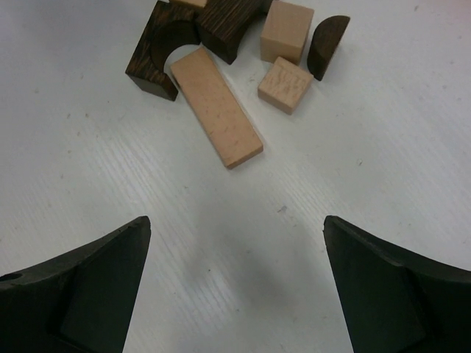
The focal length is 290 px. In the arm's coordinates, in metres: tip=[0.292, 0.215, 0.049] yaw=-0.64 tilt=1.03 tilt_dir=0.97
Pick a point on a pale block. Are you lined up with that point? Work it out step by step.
Pale block: at (285, 84)
Where the gripper would land if it went straight down: (245, 218)
Offset right in the image ≈ 0.029 m
Offset up in the image ≈ 0.092 m
Image right, in the arm's axes = (cos(yaw), sin(yaw)) = (cos(-0.64), sin(-0.64)) = (0.802, -0.597)
Image up, in the arm's axes = (-sin(yaw), cos(yaw)) = (0.597, 0.802)
Move = offset right * image right + offset up * image up = 0.029 * (0.802, -0.597) + 0.092 * (0.597, 0.802) = (0.078, 0.056) m
Goal = tip + move = (0.292, 0.215) + (0.078, 0.056) = (0.370, 0.271) m
Length of the move = sqrt(0.078^2 + 0.056^2) = 0.096 m
Lined up (within 0.02 m)? 0.096 >= 0.02, so no
